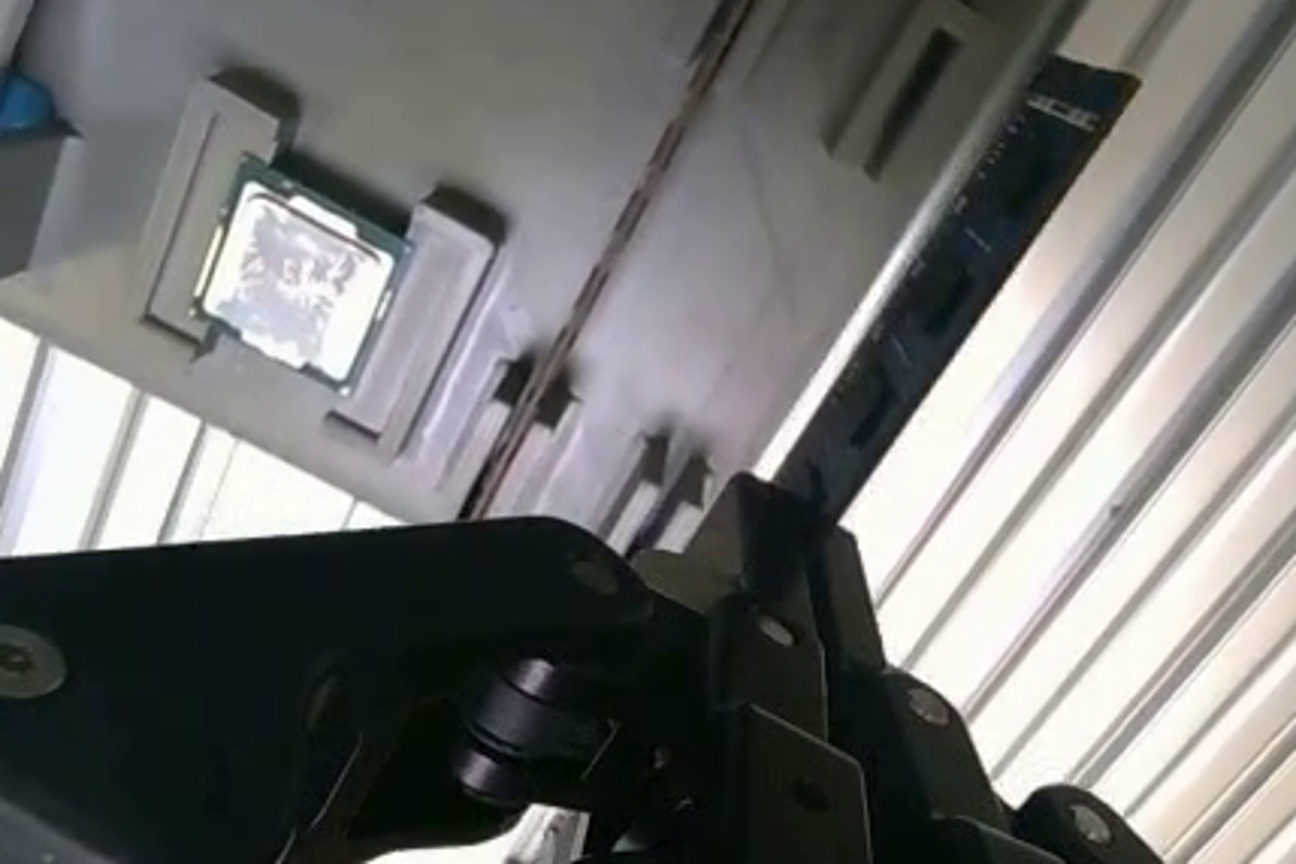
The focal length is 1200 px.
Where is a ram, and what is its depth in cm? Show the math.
Pixel: (980, 249)
Edges: (801, 494), (1096, 66)
Size in the image = √((1096 - 801)² + (494 - 66)²) = 520 px
True size ≈ 5.9 cm
Depth = focal length × true size / size in the image = 1200 × 5.9 / 520 = 13.6 cm
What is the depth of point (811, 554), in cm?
14.4
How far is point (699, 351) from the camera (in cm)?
26.2
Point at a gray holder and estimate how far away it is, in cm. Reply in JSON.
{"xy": [481, 55], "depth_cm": 23.6}
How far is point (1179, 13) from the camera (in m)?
0.237
